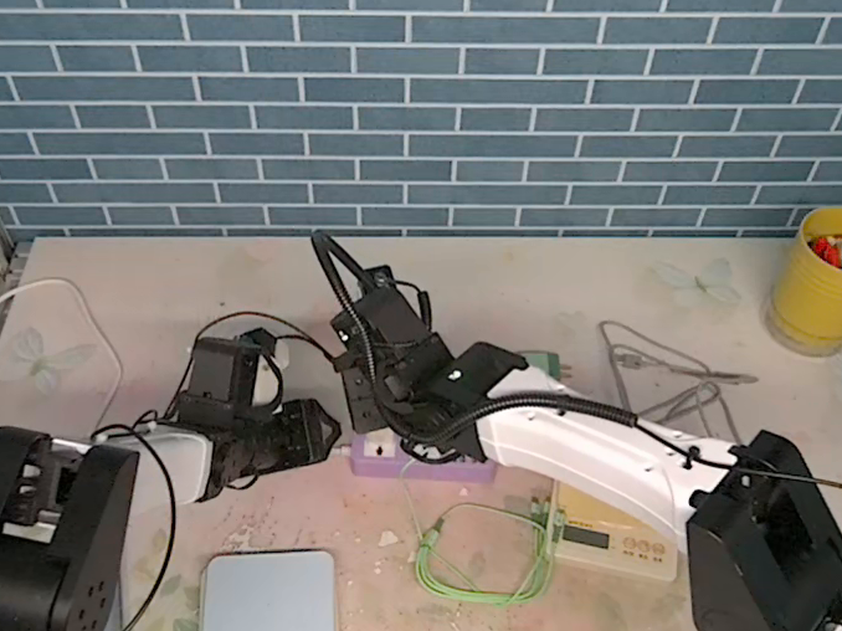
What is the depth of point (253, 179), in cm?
118.9
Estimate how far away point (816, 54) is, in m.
1.046
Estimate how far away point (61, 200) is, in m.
1.211
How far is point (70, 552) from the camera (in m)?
0.523
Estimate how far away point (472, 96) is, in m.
1.088
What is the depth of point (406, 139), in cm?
114.2
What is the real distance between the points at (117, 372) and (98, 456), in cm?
56.0
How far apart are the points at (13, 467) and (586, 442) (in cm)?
36.2
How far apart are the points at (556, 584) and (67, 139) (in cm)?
78.3
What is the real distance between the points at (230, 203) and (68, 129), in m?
0.218
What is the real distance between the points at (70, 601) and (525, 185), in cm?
84.0
